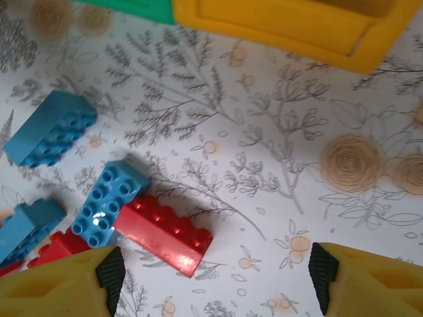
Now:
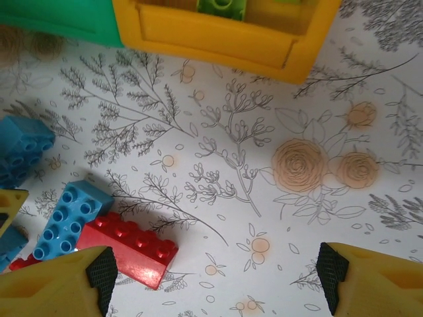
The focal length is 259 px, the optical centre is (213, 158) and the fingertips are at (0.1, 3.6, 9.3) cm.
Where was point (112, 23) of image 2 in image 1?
out of view
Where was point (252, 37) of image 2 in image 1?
[320, 18]
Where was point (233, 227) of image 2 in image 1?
[272, 222]
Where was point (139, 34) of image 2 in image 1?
[194, 10]
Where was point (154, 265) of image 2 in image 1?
[190, 253]
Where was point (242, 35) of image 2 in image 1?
[311, 16]
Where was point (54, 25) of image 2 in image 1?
out of view
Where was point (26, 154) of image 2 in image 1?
[70, 130]
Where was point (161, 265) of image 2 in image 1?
[197, 254]
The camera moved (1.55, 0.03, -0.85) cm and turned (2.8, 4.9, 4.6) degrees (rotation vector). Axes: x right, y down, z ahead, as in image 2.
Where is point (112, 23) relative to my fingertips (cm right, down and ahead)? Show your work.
In image 1: out of view, so can't triangulate
Depth ≈ 15.9 cm
Right of the camera ≈ -6.3 cm
Down from the camera ≈ -8.4 cm
From the fingertips = (right, down, depth) − fingertips = (-6.3, -8.4, 15.9) − (0.1, 3.6, 9.3) = (-6.4, -12.0, 6.6) cm
Between the fingers? no
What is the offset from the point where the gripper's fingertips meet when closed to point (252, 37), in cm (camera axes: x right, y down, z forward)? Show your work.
In image 1: (320, 18)
Lens distortion: small
With the camera's turn undone = (320, 18) rotated by (-2.8, -4.9, -4.6) degrees = (282, 31)
Shift in x = 282 − 252 = 30 px
Pixels from centre = 282 − 213 = 69 px
Depth = (focal length × move right − pixels from centre × move ahead) ÷ shift = (259 × 1.55 − 69 × (-0.85)) ÷ 30 = (401.45 − (-58.65)) ÷ 30 = 460.1 ÷ 30 = 15.3 cm
Right of the camera = (x − centre x) × depth ÷ focal length = (252 − 213) × 15.3 ÷ 259 = 2.3 cm
Down from the camera = (y − centre y) × depth ÷ focal length = (37 − 158) × 15.3 ÷ 259 = -7.1 cm
From the fingertips = (right, down, depth) − fingertips = (2.3, -7.1, 15.3) − (0.1, 3.6, 9.3) = (2.2, -10.7, 6.0) cm
Between the fingers? no
